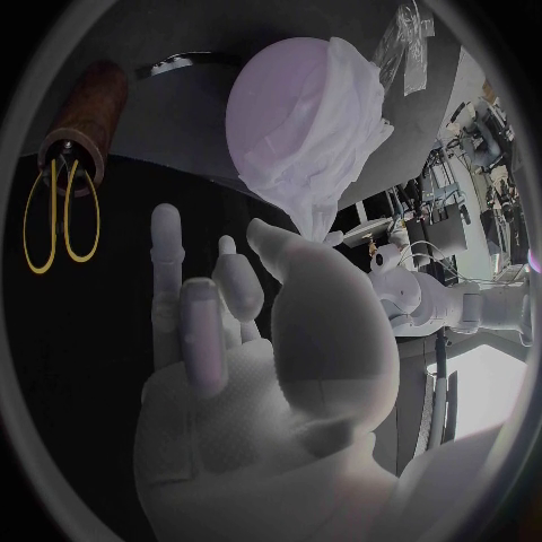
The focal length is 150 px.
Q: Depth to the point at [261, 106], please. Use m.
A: That's 0.099 m.
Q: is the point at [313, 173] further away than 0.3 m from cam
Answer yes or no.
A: no
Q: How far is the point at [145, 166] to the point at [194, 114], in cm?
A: Just about 13.1 cm.
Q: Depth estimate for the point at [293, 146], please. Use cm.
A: I'd estimate 10.6 cm.
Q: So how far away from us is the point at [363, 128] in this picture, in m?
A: Its depth is about 0.107 m.
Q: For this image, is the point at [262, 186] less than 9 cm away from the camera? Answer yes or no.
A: no
